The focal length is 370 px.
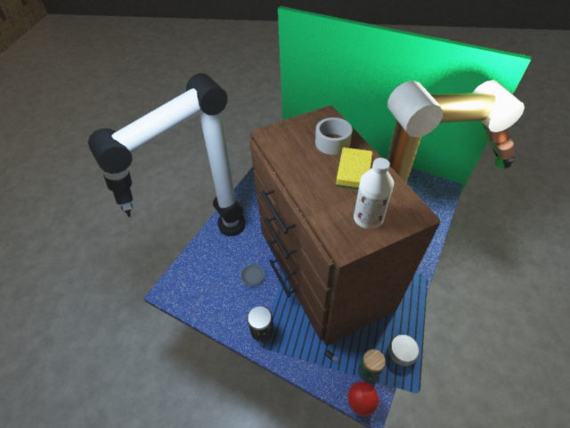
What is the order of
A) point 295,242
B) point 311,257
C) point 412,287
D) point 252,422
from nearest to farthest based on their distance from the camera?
1. point 311,257
2. point 295,242
3. point 412,287
4. point 252,422

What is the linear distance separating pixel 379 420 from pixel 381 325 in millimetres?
268

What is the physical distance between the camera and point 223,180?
118.9 cm

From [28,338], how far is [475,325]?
2.187 m

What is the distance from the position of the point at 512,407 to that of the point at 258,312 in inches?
49.58

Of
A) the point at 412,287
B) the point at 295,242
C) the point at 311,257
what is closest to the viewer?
the point at 311,257

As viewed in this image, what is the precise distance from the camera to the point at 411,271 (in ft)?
3.199

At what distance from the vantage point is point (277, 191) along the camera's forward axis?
3.106ft

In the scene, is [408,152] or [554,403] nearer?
[408,152]

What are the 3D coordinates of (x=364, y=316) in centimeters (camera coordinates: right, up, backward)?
(23.3, -29.9, -107.6)

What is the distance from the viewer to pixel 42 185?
2.455 m

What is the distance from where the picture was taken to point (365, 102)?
4.829 ft

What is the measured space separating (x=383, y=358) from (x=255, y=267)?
51.9 centimetres

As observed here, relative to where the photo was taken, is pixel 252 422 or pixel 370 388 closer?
pixel 370 388

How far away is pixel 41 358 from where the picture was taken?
1.745 meters

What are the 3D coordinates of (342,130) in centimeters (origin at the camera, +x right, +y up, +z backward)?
(15.5, 22.5, -99.2)

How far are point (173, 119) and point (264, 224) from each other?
493mm

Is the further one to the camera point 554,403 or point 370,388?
point 554,403

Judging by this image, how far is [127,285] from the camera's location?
1.970 metres

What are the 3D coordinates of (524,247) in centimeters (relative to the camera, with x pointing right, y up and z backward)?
(133.1, -18.6, -204.4)

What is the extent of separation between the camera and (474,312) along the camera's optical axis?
1.820m

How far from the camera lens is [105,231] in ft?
7.225

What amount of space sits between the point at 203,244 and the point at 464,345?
1298mm
